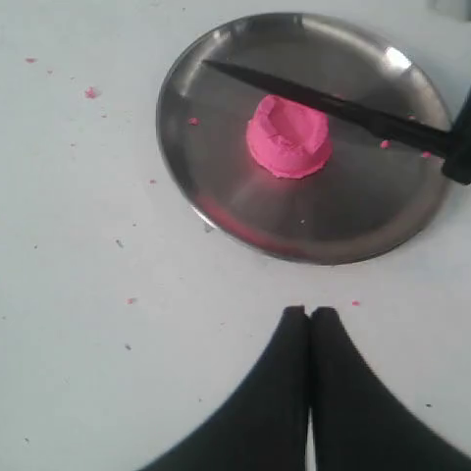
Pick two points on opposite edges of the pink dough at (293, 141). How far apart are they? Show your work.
Actual span ≈ 7.1 cm
Endpoints: (248, 126), (330, 155)
Span in pixels = sqrt((330 - 248)^2 + (155 - 126)^2) = 87 px
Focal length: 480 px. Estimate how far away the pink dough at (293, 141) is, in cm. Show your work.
Distance = focal length * actual span / span in pixels = 480 * 7.1 / 87 = 39.2 cm
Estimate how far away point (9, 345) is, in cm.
30.8
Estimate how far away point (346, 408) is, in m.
0.07
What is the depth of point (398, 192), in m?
0.41
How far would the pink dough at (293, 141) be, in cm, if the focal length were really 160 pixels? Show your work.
Distance = focal length * actual span / span in pixels = 160 * 7.1 / 87 = 13.1 cm
